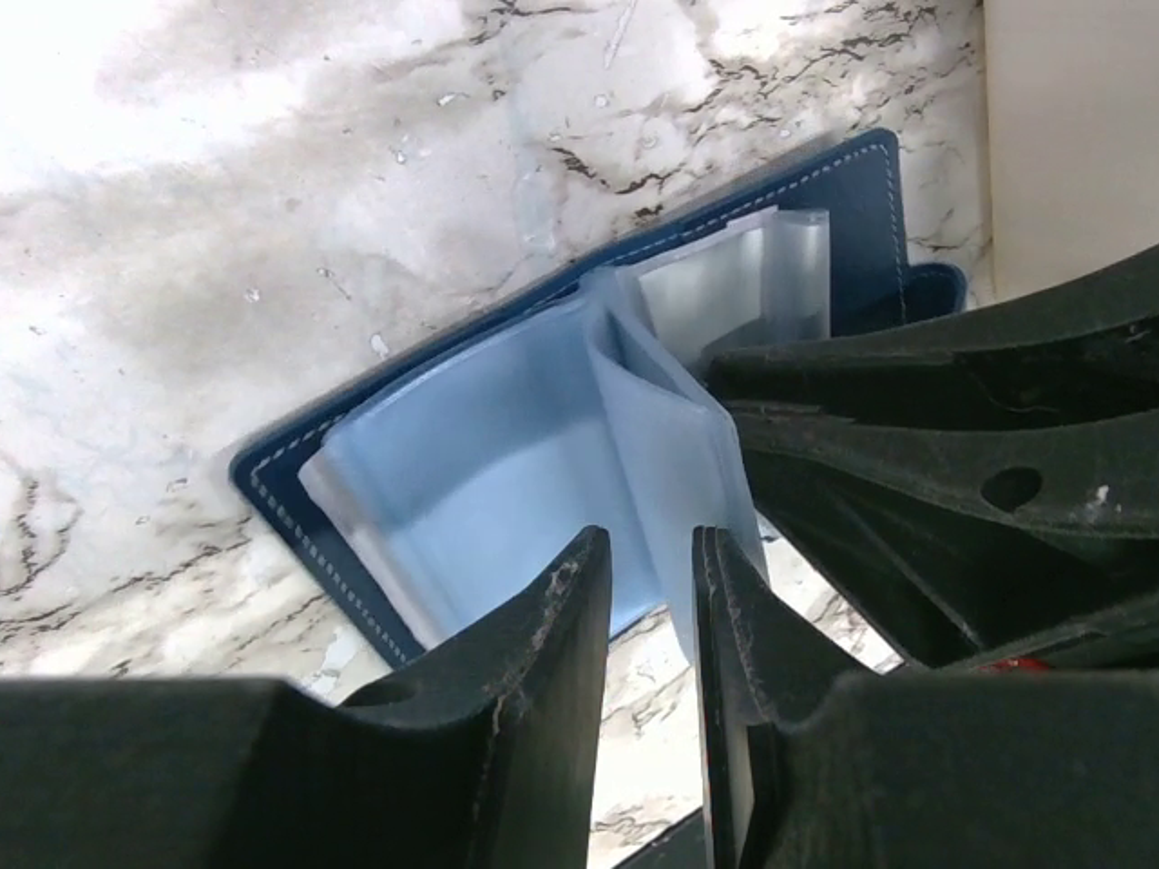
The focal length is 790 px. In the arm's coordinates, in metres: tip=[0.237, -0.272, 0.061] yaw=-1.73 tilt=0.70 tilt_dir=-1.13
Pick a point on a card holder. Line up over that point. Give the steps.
Card holder: pixel (842, 180)
Where the gripper would land: (557, 454)
Error right in the image: about 0.083 m
Error up in the image: about 0.053 m
Image right, in the arm's axes = (cos(yaw), sin(yaw)) = (cos(-1.73), sin(-1.73)) = (-0.159, -0.987)
Image up, in the arm's axes = (-sin(yaw), cos(yaw)) = (0.987, -0.159)
Move = error right * image right + error up * image up = 0.083 * (-0.159, -0.987) + 0.053 * (0.987, -0.159) = (0.039, -0.090) m
Target = tip + move = (0.237, -0.272) + (0.039, -0.090) = (0.276, -0.362) m
Distance to move = sqrt(0.039^2 + (-0.090)^2) = 0.098 m
Lined up to begin with (within 0.02 m)? 0.098 >= 0.02, so no
